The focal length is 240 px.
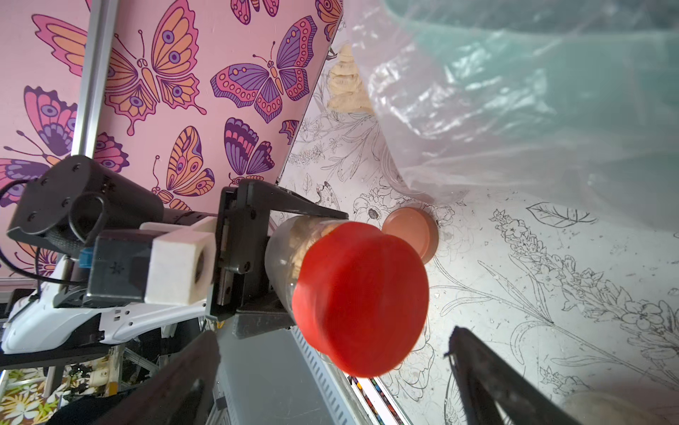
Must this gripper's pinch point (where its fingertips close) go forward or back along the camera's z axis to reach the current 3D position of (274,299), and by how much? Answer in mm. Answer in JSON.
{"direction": "forward", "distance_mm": 111}

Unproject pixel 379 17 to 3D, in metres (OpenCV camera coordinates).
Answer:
(0.017, -0.066, 0.089)

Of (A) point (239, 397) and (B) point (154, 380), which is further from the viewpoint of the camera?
(A) point (239, 397)

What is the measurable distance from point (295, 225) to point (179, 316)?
0.342 metres

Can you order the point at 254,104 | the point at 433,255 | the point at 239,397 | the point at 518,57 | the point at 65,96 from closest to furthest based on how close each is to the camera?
the point at 518,57 < the point at 433,255 < the point at 65,96 < the point at 254,104 < the point at 239,397

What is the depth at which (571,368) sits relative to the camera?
22.6 centimetres

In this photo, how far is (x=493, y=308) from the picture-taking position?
0.902 feet

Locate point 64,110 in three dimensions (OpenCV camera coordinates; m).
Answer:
(-0.493, -0.168, 0.437)

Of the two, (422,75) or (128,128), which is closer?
(422,75)

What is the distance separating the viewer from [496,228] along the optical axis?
0.284 meters

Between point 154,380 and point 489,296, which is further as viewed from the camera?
point 489,296

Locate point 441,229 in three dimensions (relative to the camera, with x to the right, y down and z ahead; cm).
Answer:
(14.9, 2.7, 33.0)

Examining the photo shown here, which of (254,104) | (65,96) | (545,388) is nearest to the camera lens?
(545,388)

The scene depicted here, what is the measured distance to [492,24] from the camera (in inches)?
2.62

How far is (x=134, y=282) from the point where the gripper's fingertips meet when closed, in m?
0.096

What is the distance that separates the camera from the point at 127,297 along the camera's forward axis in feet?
0.363

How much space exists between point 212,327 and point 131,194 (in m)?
0.783

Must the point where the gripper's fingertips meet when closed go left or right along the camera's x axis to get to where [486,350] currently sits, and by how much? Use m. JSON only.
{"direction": "right", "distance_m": 0.050}

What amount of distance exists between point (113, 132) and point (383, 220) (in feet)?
1.851

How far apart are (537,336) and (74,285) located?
0.453 m

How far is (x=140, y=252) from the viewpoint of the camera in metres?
0.112

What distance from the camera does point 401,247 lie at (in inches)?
4.38

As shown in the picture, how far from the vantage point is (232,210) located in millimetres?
188

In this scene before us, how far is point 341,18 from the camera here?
56.0cm

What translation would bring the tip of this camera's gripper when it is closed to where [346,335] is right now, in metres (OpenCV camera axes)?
(0.005, -0.002, 0.003)

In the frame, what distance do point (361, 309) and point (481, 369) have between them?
4.4 centimetres

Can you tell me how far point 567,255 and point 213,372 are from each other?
0.316 m
